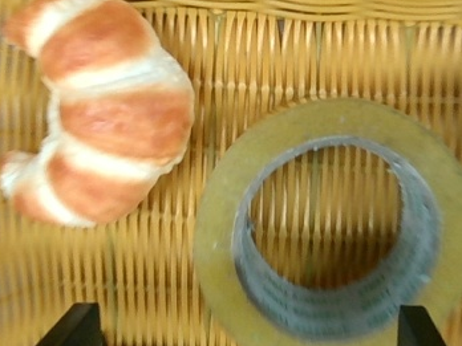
> Turn this picture through a full turn: is the croissant @ (122, 97) then on the right or left of it?
A: right
B: left
B
> After mirroring the image top-to-bottom, which would appear higher, the tape @ (323, 334) or the croissant @ (122, 97)?
A: the tape
B: the croissant
A
> From the viewpoint of someone looking back toward the camera, is the tape @ (323, 334) left of the croissant @ (122, 97)?
A: no
B: yes
B
